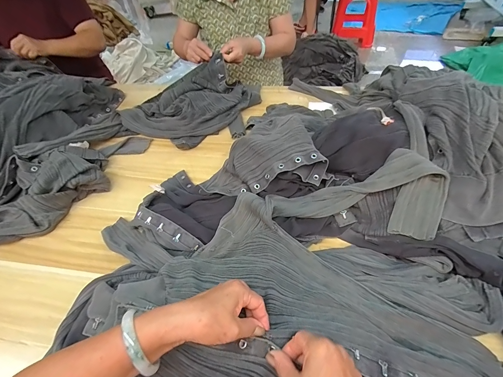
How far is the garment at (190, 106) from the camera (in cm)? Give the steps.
Edges: (122, 124), (224, 62)
Physical size ≈ 35.1 cm
Apparent size = √((224 - 122)² + (124 - 62)²) = 119 px
Focal length ≈ 260 px
Depth = focal length × physical size / apparent size = 260 × 35.1 / 119 = 76.7 cm
